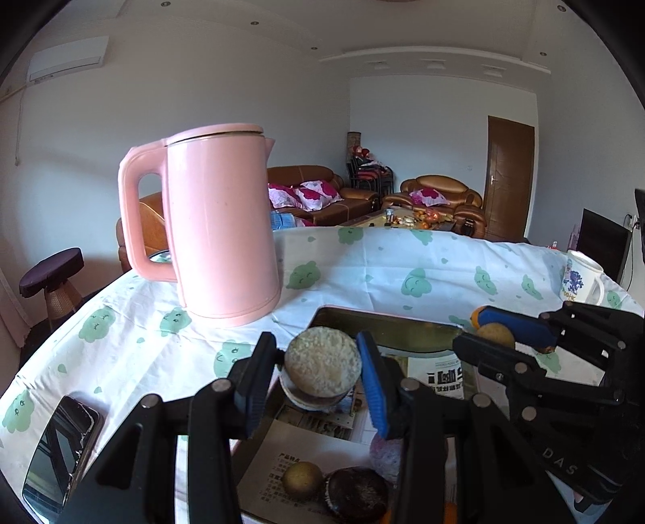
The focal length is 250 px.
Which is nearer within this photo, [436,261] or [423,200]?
[436,261]

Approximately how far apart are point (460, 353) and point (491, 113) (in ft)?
15.32

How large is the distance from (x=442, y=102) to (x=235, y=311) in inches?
183.30

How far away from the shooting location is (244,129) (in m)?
0.21

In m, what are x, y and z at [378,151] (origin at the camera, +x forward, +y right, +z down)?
(4.029, 1.163, -2.292)

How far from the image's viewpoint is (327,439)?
0.15 metres

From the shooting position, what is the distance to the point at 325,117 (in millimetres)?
3489

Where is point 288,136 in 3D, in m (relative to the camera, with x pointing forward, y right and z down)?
(3.010, -0.381, -1.920)

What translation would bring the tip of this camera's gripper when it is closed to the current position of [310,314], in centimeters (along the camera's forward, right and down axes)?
(17.2, -0.6, 1.3)

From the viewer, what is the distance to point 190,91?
1.72m

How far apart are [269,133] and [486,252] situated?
307.6 cm

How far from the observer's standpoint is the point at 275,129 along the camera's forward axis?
2805mm

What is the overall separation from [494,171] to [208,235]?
4493 millimetres

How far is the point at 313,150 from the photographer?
137.75 inches

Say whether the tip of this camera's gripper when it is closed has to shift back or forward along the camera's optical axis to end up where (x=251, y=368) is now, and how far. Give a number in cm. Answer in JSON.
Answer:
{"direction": "back", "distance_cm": 4.3}

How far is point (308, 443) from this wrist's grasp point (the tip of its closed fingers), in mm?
92

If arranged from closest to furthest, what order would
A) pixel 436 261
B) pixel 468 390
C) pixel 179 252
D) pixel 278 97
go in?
pixel 468 390, pixel 179 252, pixel 436 261, pixel 278 97

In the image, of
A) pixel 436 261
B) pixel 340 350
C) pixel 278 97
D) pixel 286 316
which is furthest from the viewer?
pixel 278 97

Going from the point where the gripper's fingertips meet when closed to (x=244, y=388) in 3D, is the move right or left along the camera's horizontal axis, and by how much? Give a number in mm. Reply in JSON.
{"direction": "left", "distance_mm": 24}

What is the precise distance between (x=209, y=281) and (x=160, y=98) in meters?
2.47

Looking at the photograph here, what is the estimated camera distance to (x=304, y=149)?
3.33 metres

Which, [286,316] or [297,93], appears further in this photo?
[297,93]

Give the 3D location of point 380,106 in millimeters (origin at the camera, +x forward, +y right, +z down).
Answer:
(3648, 1193, -3124)

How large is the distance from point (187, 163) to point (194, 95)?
8.469 feet

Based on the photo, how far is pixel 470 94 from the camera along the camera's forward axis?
2670 millimetres

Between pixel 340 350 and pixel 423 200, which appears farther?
pixel 423 200

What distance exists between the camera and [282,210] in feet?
7.00
